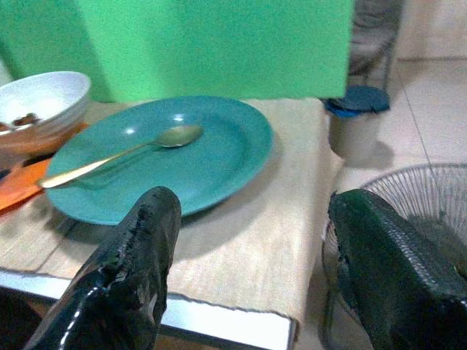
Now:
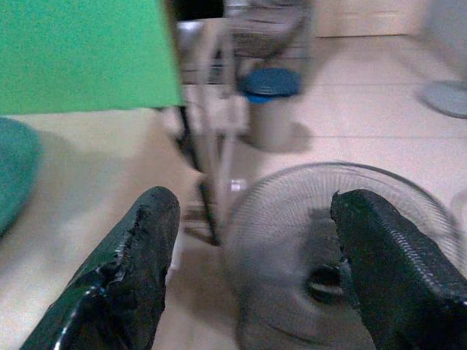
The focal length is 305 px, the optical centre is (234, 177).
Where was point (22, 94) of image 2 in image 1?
[214, 83]
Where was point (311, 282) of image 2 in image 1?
hidden
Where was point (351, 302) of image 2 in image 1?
on the gripper
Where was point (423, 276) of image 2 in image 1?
on the gripper
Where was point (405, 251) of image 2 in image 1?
on the gripper
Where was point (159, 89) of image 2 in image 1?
[328, 82]
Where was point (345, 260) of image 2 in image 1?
on the gripper
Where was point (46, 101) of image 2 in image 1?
[231, 89]
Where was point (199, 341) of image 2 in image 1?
hidden
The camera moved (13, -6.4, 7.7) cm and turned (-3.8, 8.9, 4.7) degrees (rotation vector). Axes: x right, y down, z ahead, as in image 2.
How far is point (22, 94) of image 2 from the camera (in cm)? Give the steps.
Same point in image 1: (214, 83)
Lens distortion: small
Corrected for the turn = (214, 83) rotated by (3.8, -8.9, -4.7) degrees = (156, 62)
Parallax in x = 156 - 22 = 134 px
Pixels from centre = 156 - 234 = -78 px
Depth = (focal length · move right - pixels from centre · move ahead) / parallax = (305 · 13 - (-78) · 7.7) / 134 = (3965 - (-600.6)) / 134 = 4565.6 / 134 = 34.1 cm
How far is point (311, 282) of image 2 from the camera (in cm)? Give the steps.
Same point in image 1: hidden, so can't triangulate
Depth by eye ≈ 53.9 cm
